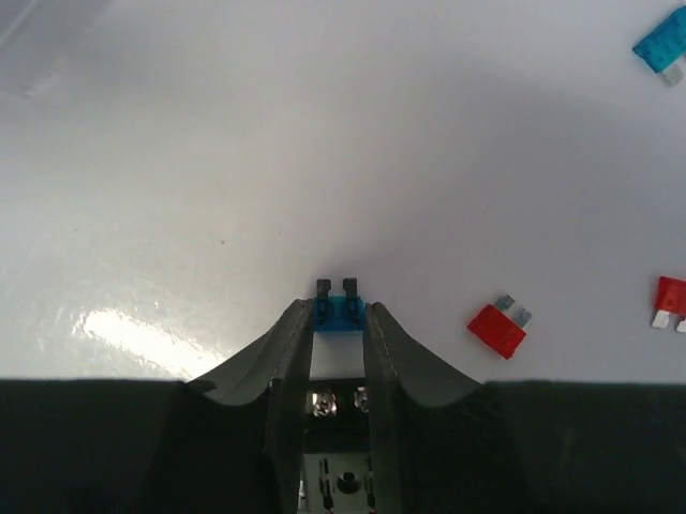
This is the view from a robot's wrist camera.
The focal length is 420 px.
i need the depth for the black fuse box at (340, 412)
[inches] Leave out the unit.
6.0

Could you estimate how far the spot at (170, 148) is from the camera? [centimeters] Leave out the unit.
14.7

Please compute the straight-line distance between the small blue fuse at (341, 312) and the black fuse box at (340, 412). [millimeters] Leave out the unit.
37

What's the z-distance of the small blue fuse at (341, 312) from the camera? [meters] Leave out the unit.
0.151

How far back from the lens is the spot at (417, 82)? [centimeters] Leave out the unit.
14.3

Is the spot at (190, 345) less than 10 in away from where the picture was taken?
Yes.

